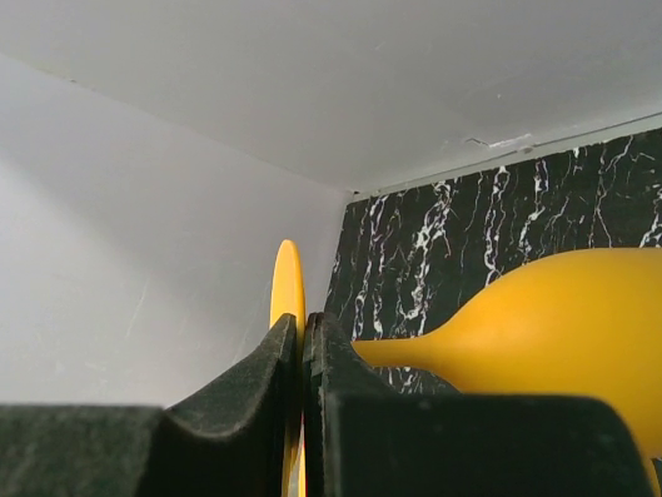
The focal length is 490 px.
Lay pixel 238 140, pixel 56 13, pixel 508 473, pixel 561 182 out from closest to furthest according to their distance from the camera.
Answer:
pixel 508 473
pixel 561 182
pixel 56 13
pixel 238 140

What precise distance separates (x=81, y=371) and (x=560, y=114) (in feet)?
2.463

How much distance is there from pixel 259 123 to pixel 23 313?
0.451m

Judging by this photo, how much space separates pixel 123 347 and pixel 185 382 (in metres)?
0.120

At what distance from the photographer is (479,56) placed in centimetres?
51.4

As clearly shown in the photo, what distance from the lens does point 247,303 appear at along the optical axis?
887mm

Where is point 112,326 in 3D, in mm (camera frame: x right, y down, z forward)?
(-345, 122, 768)

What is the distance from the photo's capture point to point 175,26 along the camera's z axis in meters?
0.587

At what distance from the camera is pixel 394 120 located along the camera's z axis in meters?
0.683

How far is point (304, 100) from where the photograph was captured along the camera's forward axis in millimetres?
686

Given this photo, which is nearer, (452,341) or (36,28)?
(452,341)

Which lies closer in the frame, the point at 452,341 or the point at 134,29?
the point at 452,341

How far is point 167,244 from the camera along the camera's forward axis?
2.686ft

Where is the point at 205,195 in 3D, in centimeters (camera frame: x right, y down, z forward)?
(-21.7, -9.1, 85.7)

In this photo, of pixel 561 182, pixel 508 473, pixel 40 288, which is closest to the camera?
pixel 508 473

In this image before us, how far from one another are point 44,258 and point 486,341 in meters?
0.739

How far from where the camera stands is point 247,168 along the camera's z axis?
898 millimetres

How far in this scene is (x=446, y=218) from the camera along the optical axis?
71.8 centimetres

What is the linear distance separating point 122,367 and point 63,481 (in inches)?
32.53

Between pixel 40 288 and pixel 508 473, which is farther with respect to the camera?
pixel 40 288

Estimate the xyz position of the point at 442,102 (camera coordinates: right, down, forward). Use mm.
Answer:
(137, -180, 612)

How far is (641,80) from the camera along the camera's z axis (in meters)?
0.482

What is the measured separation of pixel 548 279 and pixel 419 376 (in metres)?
0.528
